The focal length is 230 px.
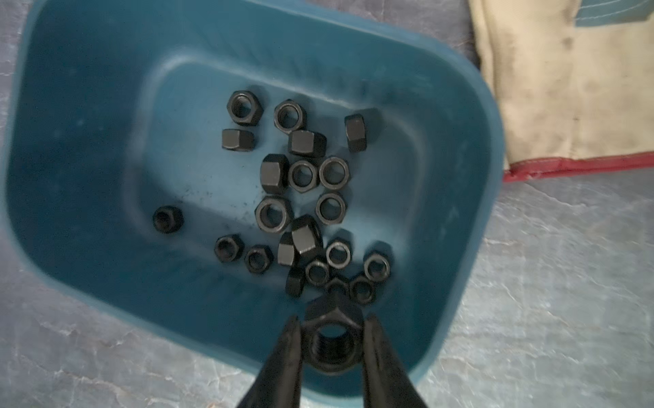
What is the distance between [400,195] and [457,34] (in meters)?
0.105

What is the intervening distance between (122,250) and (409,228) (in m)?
0.199

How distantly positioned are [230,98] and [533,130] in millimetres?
194

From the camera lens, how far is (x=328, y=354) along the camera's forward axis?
0.089 m

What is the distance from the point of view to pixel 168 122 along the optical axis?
0.174m

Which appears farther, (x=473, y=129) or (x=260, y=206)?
(x=260, y=206)

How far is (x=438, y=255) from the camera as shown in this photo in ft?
0.399

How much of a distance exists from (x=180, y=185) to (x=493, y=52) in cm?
23.2

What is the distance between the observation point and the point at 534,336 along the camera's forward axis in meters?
0.156

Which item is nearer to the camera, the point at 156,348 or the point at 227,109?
the point at 227,109

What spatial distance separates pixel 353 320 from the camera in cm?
8.6

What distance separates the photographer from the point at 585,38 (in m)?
0.126

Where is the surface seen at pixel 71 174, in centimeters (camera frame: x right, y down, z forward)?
(-16.4, -1.5, 14.6)

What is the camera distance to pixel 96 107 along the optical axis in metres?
0.149

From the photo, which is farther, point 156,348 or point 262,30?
point 156,348

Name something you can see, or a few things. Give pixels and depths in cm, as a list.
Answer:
- single nut (332, 343): 9.2 cm

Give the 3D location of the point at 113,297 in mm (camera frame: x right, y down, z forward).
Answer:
(-122, 52, 131)

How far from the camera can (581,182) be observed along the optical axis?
5.82 inches
